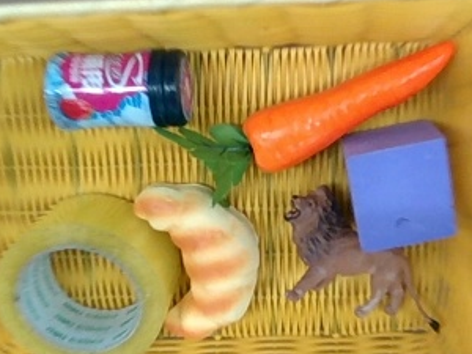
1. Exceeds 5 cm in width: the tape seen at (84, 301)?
Yep
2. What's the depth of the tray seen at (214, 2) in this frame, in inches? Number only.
12.7
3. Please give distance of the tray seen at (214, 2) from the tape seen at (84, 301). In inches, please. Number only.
10.2
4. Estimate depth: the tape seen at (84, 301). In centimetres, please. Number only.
45.0
